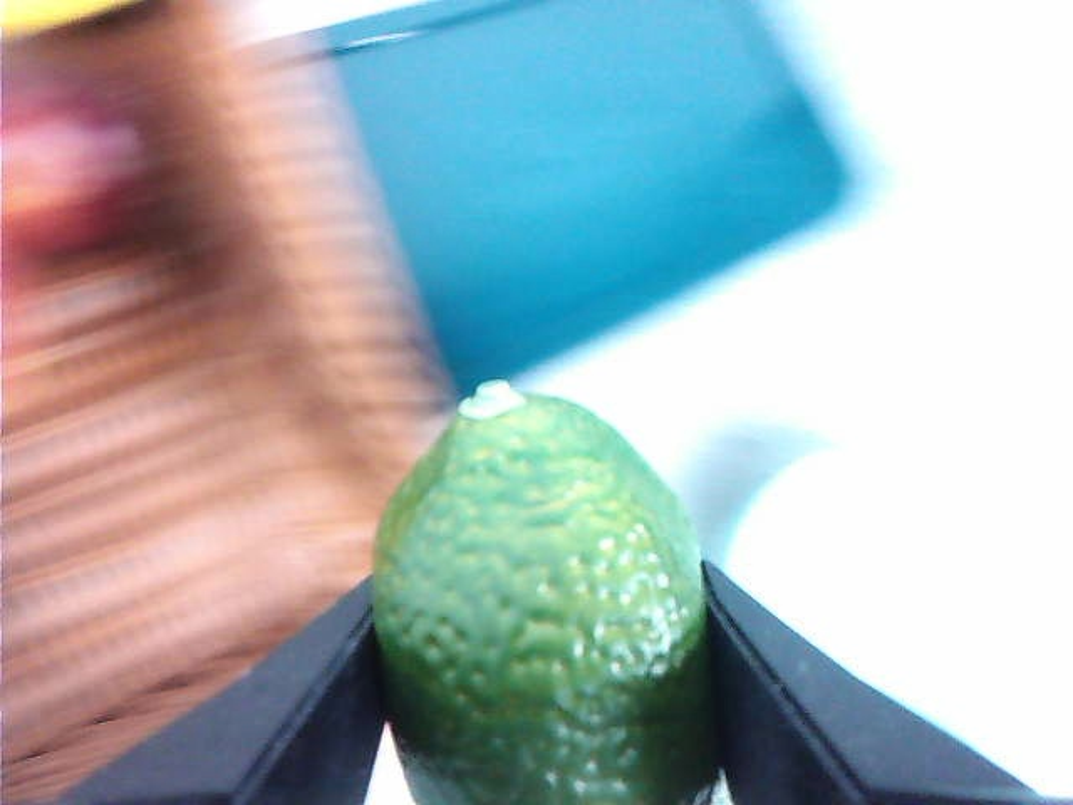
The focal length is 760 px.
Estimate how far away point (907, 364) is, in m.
0.366
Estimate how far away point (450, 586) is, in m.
0.088
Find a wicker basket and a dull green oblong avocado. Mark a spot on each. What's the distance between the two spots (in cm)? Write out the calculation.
Wicker basket: pixel (225, 389), depth ≈ 26.9 cm
Dull green oblong avocado: pixel (539, 587), depth ≈ 8.5 cm
Gap across the image ≈ 11.6 cm
Depth gap = 26.9 - 8.5 = 18.4 cm
Straight-line distance = √(gap across the image² + depth gap²) = √(11.6² + 18.4²) = 21.8 cm
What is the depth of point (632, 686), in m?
0.085
